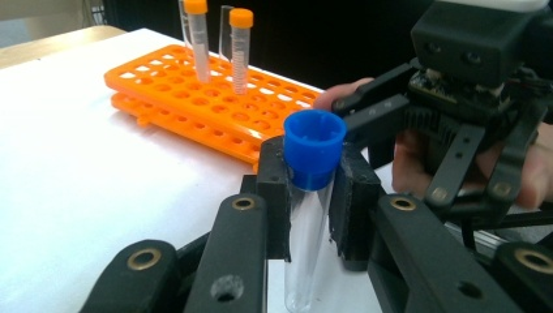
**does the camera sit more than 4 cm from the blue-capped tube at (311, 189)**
yes

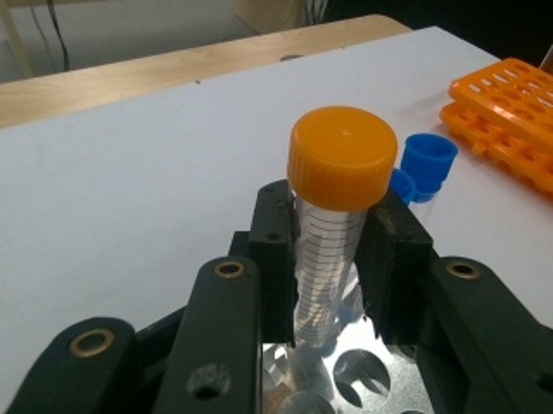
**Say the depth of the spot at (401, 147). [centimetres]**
33.0 cm

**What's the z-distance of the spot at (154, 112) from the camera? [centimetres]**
32.3 cm

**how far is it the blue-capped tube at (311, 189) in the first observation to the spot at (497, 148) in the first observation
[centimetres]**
11.3 cm

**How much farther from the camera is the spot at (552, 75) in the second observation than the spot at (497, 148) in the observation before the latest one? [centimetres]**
21.3 cm

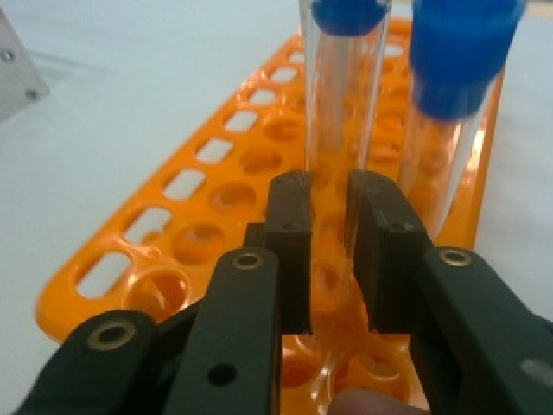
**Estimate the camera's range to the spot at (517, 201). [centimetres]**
18.8 cm

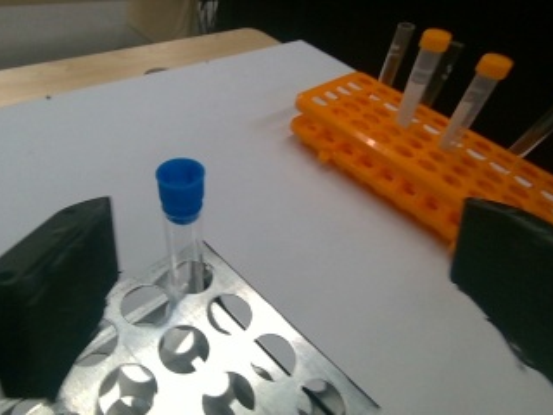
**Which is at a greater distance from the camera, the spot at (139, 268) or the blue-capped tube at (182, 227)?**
the spot at (139, 268)

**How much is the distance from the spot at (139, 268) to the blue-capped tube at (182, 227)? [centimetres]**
12.0 cm

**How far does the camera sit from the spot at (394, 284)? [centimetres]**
28.6 cm

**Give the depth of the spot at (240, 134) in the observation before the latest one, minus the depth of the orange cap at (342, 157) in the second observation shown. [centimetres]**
9.2 cm

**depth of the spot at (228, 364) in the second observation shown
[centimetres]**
5.1 cm

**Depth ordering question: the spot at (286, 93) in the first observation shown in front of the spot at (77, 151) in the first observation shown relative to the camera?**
no

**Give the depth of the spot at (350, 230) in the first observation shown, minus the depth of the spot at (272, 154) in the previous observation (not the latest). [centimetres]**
-7.4 cm

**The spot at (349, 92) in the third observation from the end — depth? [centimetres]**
39.0 cm

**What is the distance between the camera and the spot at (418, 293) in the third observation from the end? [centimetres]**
7.8 cm

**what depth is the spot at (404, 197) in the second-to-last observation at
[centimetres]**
8.2 cm

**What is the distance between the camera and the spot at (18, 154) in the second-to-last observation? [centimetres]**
26.3 cm

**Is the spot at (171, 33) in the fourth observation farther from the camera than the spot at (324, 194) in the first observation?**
yes

